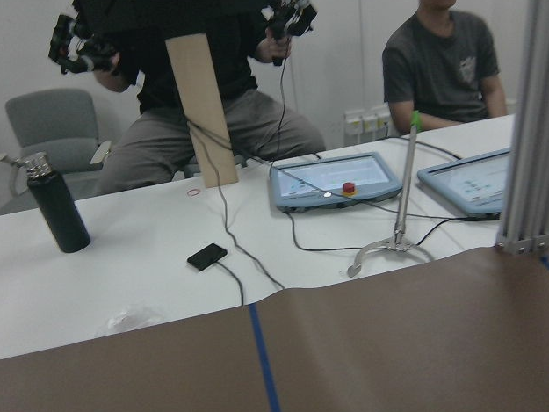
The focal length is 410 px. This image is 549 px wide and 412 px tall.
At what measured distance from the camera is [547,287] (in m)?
0.46

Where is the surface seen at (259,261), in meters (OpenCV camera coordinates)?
(-0.025, 0.092, 0.678)

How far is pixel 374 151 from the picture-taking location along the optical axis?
95.5 cm

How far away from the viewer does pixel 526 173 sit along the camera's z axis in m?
0.47

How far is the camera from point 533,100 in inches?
16.82

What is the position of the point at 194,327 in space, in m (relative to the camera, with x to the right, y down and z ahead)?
(-0.096, 0.146, 0.490)

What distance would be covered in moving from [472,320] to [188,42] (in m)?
0.76

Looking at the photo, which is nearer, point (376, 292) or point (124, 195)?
point (376, 292)

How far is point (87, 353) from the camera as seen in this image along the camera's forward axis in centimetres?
48.4

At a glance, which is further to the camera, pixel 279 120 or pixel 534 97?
pixel 279 120

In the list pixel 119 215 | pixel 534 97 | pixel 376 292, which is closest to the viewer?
pixel 534 97

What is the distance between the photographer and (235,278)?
0.63 meters

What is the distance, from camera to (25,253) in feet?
2.60

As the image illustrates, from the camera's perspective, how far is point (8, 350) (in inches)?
21.09

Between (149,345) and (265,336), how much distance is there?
138 mm

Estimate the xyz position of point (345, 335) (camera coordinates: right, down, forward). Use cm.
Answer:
(7.9, 14.3, 45.2)

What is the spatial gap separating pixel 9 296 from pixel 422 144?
88.6 cm

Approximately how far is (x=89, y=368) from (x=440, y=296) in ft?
1.36

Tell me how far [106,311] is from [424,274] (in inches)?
17.20

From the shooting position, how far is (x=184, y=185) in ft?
3.06

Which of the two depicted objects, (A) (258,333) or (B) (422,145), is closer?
(A) (258,333)

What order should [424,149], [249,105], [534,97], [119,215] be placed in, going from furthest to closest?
[249,105] > [424,149] > [119,215] > [534,97]

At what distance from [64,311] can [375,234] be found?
0.51 metres
